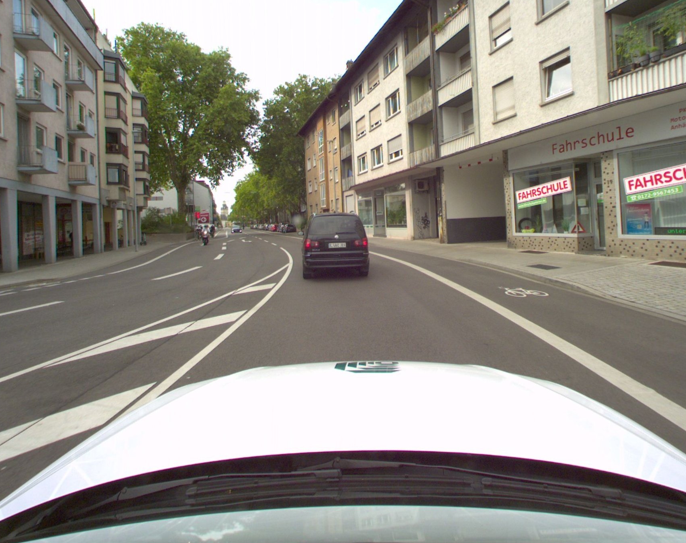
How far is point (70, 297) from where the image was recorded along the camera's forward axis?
9.77 meters

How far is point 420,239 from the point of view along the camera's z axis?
22.3 metres

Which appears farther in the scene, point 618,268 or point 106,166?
point 106,166

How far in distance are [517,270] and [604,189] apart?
3.63m

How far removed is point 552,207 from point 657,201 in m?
3.72

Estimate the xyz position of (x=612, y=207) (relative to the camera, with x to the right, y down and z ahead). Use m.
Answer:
(7.58, -1.75, 10.41)

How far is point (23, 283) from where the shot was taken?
13.7 metres

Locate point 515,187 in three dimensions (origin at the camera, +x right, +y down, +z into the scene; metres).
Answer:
(6.55, -3.11, 14.15)

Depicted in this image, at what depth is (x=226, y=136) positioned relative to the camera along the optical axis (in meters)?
47.5

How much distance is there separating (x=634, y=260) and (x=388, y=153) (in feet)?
56.8

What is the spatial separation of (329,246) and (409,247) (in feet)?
35.1

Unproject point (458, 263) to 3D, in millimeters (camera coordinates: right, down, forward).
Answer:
(3836, -297, 12786)

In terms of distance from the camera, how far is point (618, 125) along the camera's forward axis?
9829 mm

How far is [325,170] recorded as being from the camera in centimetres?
3893

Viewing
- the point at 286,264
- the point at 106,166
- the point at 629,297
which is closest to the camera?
the point at 629,297

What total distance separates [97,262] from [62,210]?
9.14 m

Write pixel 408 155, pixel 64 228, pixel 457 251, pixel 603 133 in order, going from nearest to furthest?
pixel 603 133 < pixel 457 251 < pixel 408 155 < pixel 64 228

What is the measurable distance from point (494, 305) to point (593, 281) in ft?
9.46

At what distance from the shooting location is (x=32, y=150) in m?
17.9

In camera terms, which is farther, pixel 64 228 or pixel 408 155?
pixel 64 228

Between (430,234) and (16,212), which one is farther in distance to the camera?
(430,234)

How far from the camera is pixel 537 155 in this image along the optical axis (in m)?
12.7

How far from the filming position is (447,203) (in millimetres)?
18674
